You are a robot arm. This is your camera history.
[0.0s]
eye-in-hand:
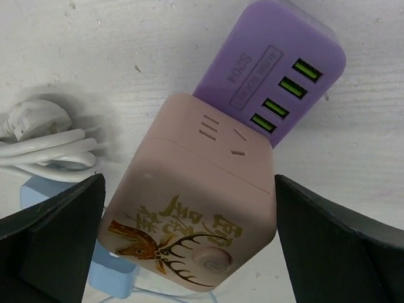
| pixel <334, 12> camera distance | 141 mm |
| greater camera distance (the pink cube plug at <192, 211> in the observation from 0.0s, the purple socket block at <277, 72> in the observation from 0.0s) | the purple socket block |
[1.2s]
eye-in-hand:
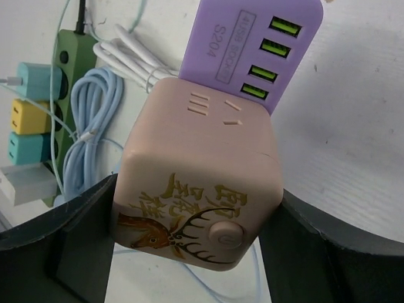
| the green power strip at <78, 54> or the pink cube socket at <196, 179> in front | the pink cube socket |
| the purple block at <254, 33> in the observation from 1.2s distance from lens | 125 mm |
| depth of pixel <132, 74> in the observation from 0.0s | 181 mm |
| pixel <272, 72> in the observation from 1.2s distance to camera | 135 mm |
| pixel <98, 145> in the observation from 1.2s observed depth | 383 mm |
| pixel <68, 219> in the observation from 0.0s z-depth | 104 mm |
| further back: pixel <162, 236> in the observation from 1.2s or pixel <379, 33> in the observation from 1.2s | pixel <379, 33> in the observation from 1.2s |
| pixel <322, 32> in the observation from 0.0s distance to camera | 125 mm |
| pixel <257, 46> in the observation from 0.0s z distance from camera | 131 mm |
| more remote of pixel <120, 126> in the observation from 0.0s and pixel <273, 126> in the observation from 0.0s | pixel <120, 126> in the observation from 0.0s |
